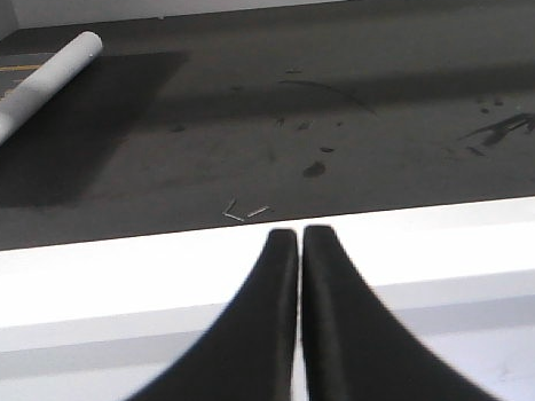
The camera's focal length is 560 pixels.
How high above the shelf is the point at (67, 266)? 19 millimetres
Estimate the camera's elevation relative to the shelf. 229 millimetres
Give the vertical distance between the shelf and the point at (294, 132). 0 millimetres
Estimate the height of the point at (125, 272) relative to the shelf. 18 millimetres
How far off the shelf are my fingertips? 152 millimetres
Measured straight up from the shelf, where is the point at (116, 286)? 16 millimetres
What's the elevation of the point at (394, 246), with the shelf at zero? 18 millimetres
